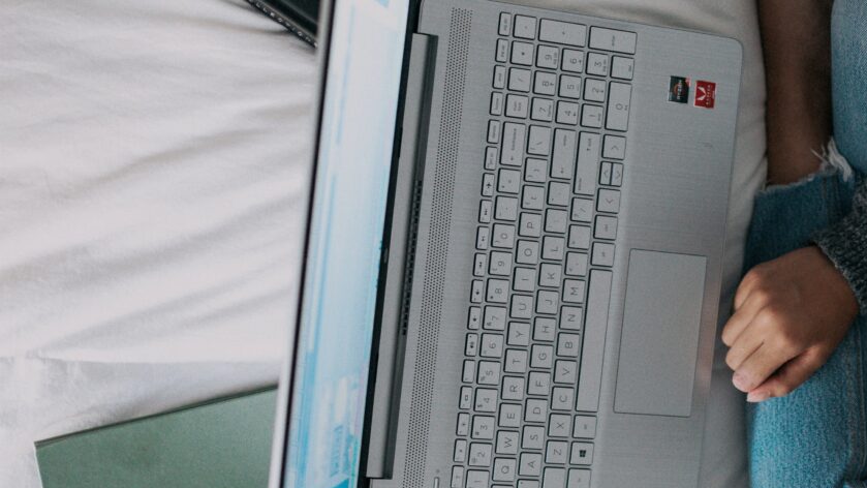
Tip to tip, the space bar key at <593, 340> measures about 0.096 m.
Tip to tip, the laptop hinge measures about 0.288 m.
